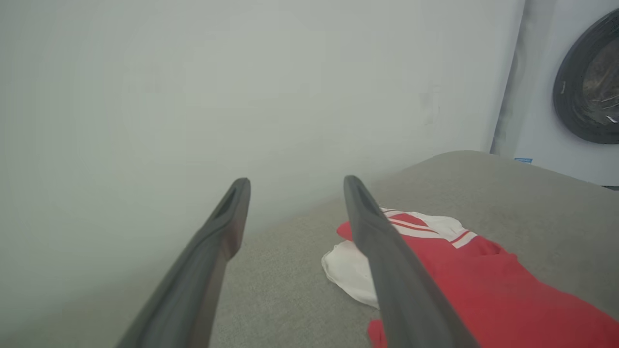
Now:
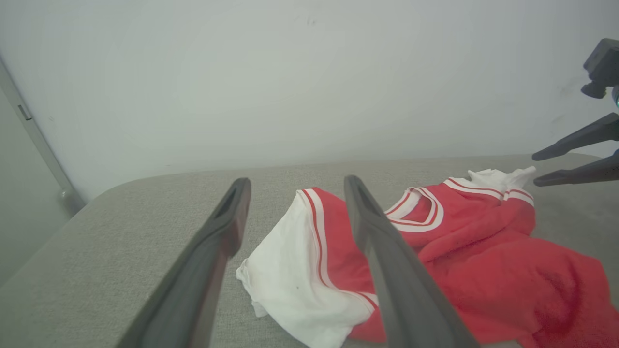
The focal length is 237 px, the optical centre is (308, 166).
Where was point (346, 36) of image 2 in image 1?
[203, 95]
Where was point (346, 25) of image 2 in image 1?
[198, 84]
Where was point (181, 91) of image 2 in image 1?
out of view
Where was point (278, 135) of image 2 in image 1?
[154, 225]
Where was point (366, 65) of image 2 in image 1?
[237, 121]
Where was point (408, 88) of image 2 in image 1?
[292, 132]
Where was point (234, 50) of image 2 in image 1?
[51, 143]
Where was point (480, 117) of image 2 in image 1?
[368, 139]
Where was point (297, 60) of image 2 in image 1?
[148, 134]
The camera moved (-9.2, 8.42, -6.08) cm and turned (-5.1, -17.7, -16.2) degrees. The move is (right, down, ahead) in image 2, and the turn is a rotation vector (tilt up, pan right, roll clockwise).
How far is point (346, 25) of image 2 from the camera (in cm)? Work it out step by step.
In image 1: (198, 84)
Lens distortion: small
Without the rotation = (198, 84) rotated by (5.1, 17.7, 16.2) degrees = (303, 50)
Shift in x = 303 - 346 = -43 px
Pixels from centre = 303 - 308 = -5 px
Depth = (focal length * move right - pixels from centre * move ahead) / shift = (237 * (-9.2) - (-5) * (-6.08)) / (-43) = (-2180.4 - 30.4) / (-43) = -2210.8 / (-43) = 51.4 cm
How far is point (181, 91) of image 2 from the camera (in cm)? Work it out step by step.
In image 1: out of view, so can't triangulate
Depth: about 53.0 cm
